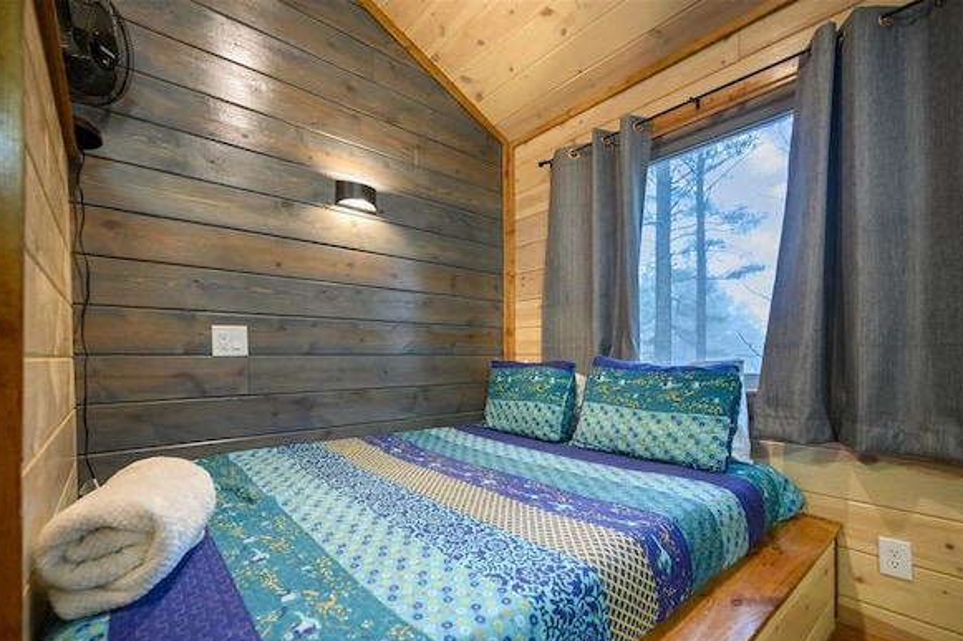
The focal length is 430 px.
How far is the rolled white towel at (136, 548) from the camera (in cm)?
68.2
